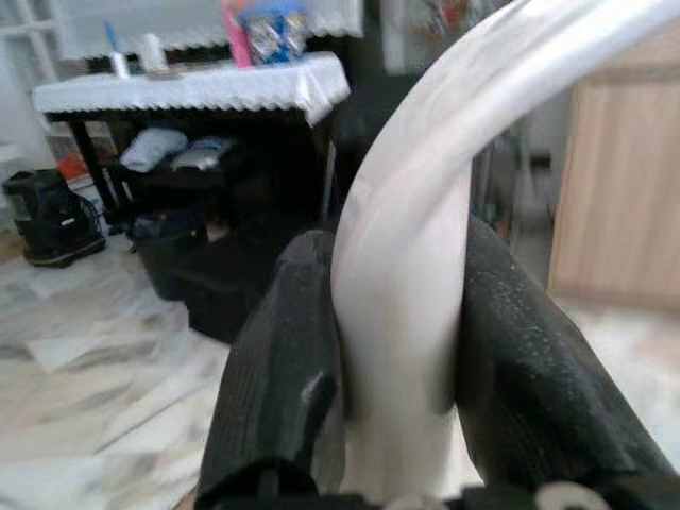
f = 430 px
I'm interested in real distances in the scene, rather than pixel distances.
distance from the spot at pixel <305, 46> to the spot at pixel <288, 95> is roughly 25.2 centimeters
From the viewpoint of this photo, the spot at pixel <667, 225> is 107.0 centimeters away.
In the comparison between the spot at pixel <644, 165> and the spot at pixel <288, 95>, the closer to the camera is the spot at pixel <644, 165>.
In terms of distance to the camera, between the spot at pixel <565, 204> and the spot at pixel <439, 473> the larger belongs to the spot at pixel <565, 204>.
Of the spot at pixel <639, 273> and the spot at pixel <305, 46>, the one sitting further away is the spot at pixel <305, 46>.
